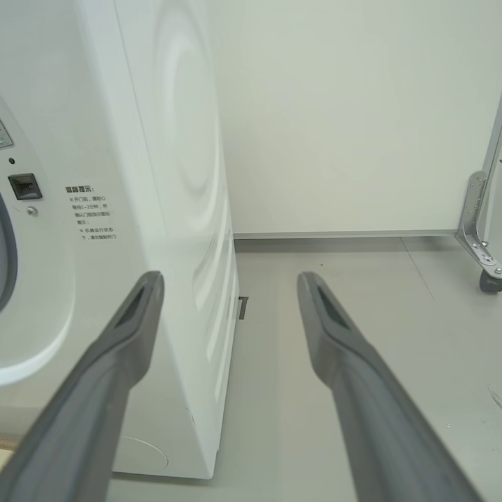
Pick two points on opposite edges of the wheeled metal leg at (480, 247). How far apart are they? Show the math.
Real size ~ 25.6 cm
Opposite edges: (467, 188), (490, 292)
Size in the image = sqrt((490 - 467)**2 + (292 - 188)**2) = 107 px
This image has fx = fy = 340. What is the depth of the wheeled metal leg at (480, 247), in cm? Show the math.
Depth = focal length * real size / size in the image = 340 * 25.6 / 107 = 81.3 cm
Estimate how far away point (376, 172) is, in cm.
82.4
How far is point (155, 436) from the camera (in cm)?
44.2
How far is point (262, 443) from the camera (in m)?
0.563
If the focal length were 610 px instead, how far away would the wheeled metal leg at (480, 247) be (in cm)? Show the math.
Depth = focal length * real size / size in the image = 610 * 25.6 / 107 = 145.9 cm
